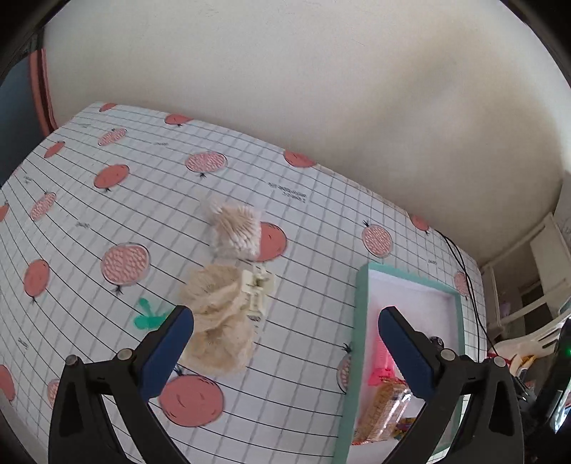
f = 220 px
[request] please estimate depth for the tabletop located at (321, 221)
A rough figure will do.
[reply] About 34 centimetres.
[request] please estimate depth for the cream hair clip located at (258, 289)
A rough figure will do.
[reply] About 21 centimetres.
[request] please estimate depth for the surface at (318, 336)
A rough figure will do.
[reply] About 25 centimetres.
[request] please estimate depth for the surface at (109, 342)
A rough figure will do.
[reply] About 17 centimetres.
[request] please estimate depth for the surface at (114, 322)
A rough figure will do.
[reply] About 19 centimetres.
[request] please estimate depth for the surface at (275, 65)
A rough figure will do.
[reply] About 33 centimetres.
